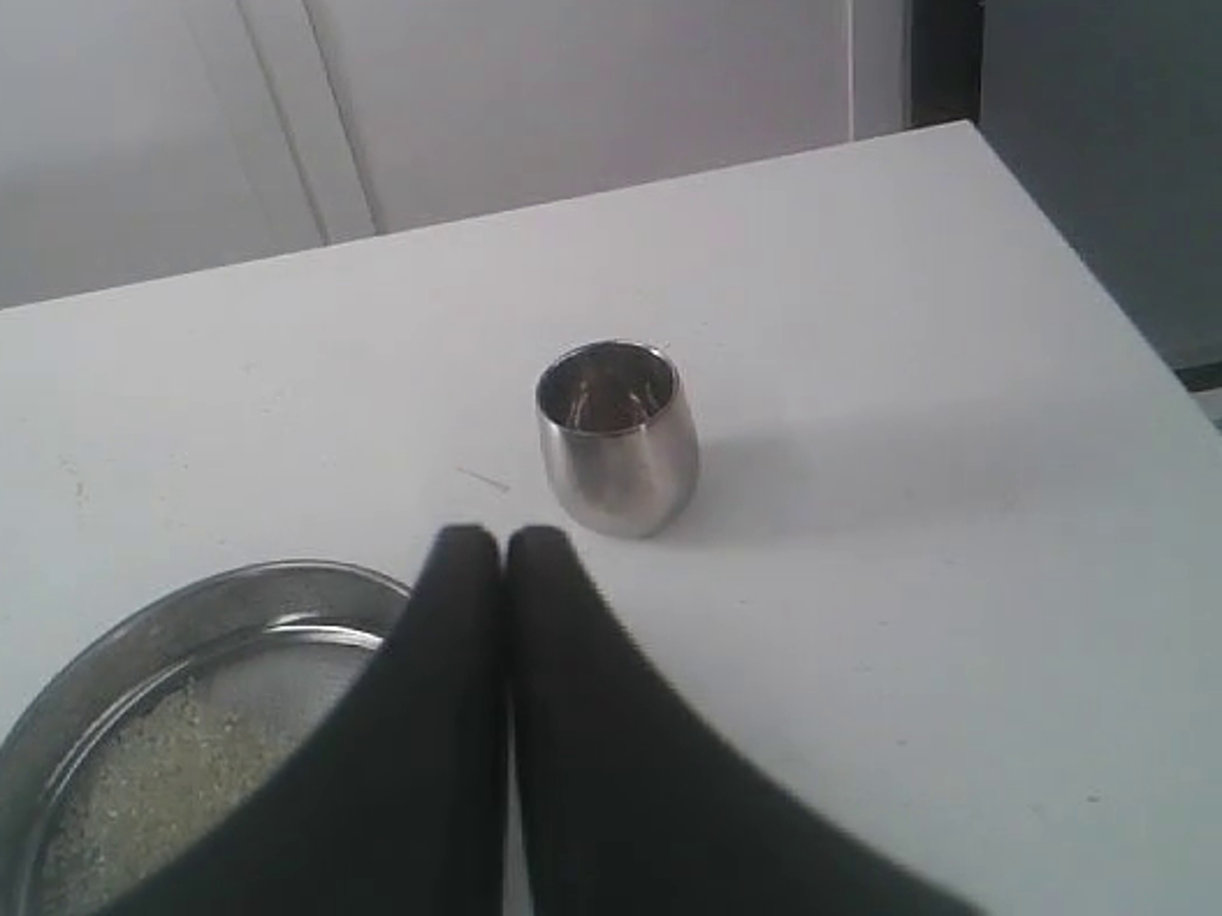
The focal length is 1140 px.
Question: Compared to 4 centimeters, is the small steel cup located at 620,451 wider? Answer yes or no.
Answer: yes

